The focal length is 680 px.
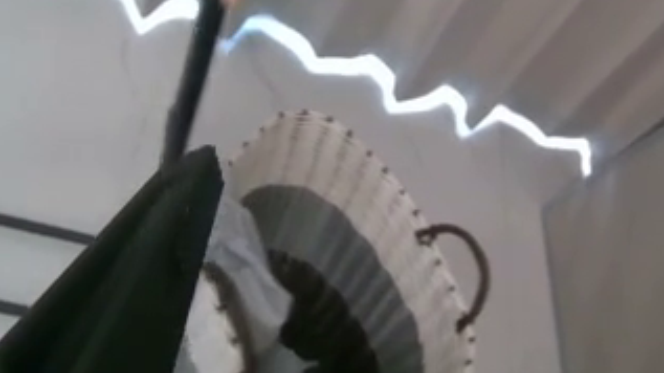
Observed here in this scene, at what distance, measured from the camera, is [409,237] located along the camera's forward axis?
2.996 feet

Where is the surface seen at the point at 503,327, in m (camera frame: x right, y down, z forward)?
(0.365, 0.298, 1.394)

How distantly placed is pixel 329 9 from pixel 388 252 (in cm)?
68.0

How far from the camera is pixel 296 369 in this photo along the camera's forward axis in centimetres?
114.0

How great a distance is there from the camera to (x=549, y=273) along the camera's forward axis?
4.930 ft

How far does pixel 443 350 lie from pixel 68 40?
966 mm

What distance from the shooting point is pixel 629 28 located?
4.440 feet

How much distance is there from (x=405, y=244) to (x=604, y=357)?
0.62 m

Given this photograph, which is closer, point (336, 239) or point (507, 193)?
point (336, 239)

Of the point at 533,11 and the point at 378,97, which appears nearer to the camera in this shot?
the point at 533,11

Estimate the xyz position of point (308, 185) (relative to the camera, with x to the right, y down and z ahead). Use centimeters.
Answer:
(-3.0, -0.2, 103.5)

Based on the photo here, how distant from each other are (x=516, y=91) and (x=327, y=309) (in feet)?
2.46

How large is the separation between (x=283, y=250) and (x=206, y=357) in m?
0.37

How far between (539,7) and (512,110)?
0.33 meters

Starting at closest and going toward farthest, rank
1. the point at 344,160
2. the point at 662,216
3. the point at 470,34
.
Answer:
the point at 344,160 < the point at 662,216 < the point at 470,34

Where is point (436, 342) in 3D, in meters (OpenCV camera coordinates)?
(0.144, 0.211, 0.904)

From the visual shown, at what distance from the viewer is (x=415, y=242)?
35.63 inches

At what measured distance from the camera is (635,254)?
130.0cm

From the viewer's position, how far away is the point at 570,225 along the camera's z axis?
1.49 meters

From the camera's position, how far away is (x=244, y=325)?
73.4 cm

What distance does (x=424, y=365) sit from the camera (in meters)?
0.93

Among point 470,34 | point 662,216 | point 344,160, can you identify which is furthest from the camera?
point 470,34
